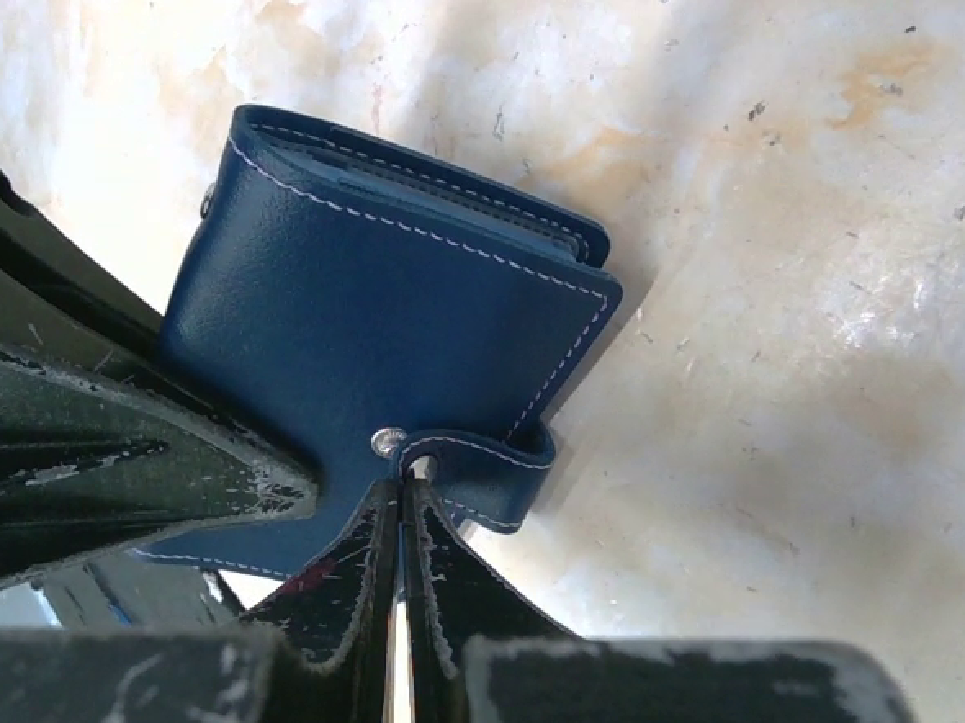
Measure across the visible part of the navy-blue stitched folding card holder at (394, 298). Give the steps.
Actual size: about 8.0 cm
Edges: (167, 315), (552, 448)
Size in pixels = sqrt((552 - 167)^2 + (448 - 315)^2) = 407 px
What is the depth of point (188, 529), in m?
0.144
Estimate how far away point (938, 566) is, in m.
0.110
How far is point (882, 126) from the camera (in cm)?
10.8
